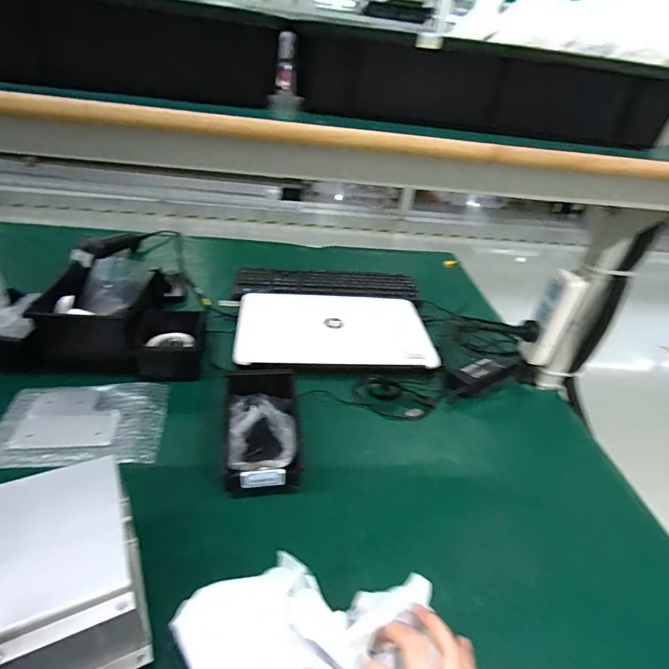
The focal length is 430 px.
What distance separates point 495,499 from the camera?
2.194ft

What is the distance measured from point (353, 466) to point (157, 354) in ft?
1.190

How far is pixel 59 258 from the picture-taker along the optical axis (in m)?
1.085

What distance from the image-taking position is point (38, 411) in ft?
2.078

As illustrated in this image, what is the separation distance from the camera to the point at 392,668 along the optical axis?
0.347m

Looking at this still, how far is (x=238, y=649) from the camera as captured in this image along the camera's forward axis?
0.324m

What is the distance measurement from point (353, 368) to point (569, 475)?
40.2 cm

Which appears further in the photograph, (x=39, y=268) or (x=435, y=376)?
(x=39, y=268)

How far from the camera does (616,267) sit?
654 millimetres

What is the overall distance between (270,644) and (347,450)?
1.111 ft

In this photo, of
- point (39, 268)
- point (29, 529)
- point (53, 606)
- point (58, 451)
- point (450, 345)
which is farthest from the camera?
point (39, 268)

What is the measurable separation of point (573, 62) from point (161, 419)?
2.272 feet

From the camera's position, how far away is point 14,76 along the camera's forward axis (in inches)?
31.40

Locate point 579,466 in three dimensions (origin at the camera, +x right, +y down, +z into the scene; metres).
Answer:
(0.404, 0.218, 0.704)

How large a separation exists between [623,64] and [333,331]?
0.587 metres

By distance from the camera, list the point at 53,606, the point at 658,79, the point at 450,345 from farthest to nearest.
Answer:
the point at 450,345
the point at 658,79
the point at 53,606

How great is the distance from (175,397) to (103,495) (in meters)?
0.315

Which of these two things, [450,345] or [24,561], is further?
[450,345]

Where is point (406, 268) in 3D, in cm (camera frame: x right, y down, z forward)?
(20.5, -18.6, 121.5)

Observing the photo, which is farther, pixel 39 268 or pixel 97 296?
pixel 39 268

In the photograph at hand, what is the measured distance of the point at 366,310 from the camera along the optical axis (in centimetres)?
93.5

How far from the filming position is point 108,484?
40.4 centimetres

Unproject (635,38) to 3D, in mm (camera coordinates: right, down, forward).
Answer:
(307, -302, 436)
